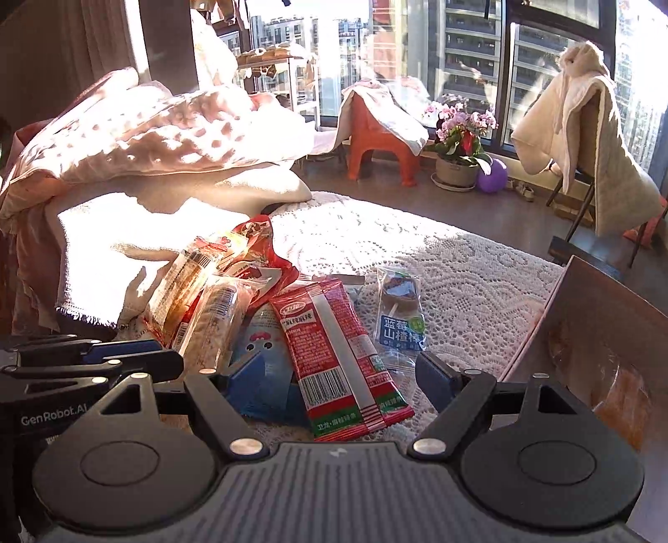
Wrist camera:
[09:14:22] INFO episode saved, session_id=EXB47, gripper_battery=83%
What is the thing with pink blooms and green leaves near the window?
A potted flowering plant

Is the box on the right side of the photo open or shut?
The box is open.

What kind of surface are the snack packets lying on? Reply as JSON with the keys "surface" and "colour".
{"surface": "textured fabric cover", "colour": "white"}

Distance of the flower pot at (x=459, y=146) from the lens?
roughly 1508 mm

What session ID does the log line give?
The session ID is EXB47.

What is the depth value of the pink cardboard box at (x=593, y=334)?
roughly 213 mm

